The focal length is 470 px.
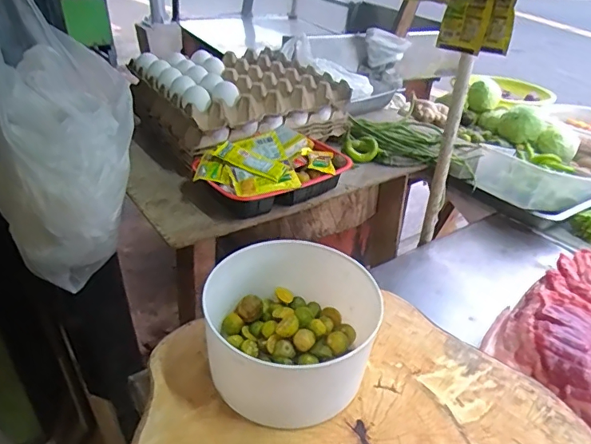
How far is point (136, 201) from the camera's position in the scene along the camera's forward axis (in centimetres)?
66.2

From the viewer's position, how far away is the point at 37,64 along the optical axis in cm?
64.6

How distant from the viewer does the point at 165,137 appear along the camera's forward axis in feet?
2.613

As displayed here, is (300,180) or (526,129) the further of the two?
(526,129)

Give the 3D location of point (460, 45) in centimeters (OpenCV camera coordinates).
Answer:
(23.1, -24.8, 66.3)

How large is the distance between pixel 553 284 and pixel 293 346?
43.3 cm

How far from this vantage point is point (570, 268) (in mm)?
723

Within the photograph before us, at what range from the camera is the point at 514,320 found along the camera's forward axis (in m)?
0.647

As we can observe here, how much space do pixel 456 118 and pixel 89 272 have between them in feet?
1.975

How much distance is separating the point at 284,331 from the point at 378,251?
488mm

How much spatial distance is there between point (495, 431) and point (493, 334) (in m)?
0.222

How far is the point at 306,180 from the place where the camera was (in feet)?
2.130

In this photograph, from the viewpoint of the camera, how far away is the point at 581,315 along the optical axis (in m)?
0.632

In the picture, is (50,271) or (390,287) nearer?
(50,271)

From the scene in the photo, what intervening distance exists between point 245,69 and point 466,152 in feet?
1.416

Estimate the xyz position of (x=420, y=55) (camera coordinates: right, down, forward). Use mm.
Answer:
(360, -480, 1362)

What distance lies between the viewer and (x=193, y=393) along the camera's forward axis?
45.8 cm

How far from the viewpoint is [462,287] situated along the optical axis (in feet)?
2.495

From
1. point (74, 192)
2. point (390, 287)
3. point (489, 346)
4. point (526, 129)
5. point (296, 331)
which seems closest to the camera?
point (296, 331)

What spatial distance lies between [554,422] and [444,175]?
430mm

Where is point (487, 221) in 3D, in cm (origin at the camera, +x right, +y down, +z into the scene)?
(38.0, -0.1, 93.5)

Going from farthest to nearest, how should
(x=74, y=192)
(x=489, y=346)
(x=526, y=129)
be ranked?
(x=526, y=129)
(x=489, y=346)
(x=74, y=192)
